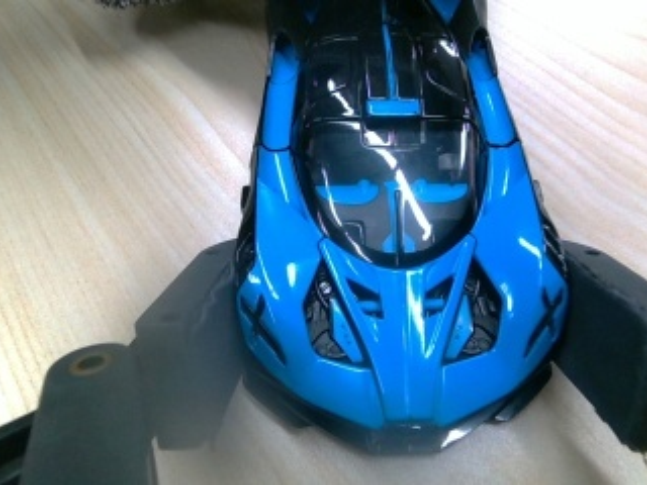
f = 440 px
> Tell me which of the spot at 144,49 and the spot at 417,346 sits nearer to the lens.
The spot at 417,346.
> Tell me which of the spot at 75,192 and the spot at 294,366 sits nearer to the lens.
The spot at 294,366.
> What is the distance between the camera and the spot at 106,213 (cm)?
~12.9 cm.
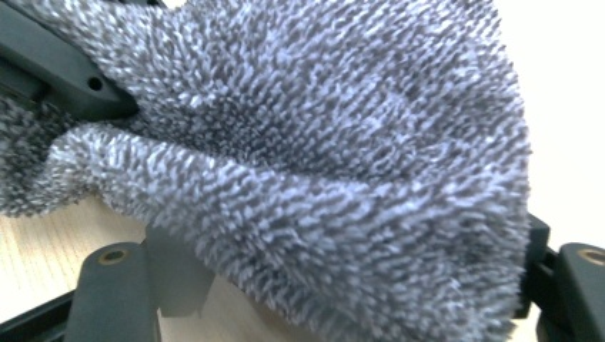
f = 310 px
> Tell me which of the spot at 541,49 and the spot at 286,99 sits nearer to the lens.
The spot at 286,99.
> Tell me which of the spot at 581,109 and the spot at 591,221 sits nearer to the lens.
The spot at 591,221.
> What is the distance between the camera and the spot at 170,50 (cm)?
~6.9 cm.
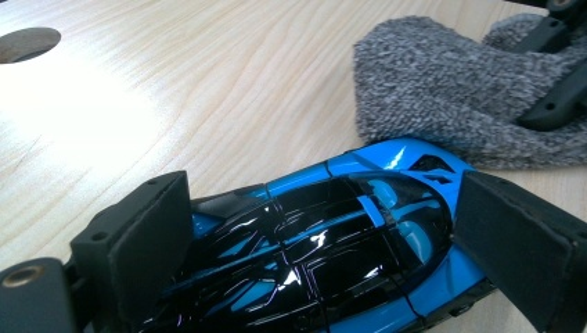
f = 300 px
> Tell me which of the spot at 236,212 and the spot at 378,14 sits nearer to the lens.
The spot at 236,212.
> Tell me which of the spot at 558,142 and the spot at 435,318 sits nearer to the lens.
The spot at 435,318.
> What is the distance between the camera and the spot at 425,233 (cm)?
~8.8 cm.
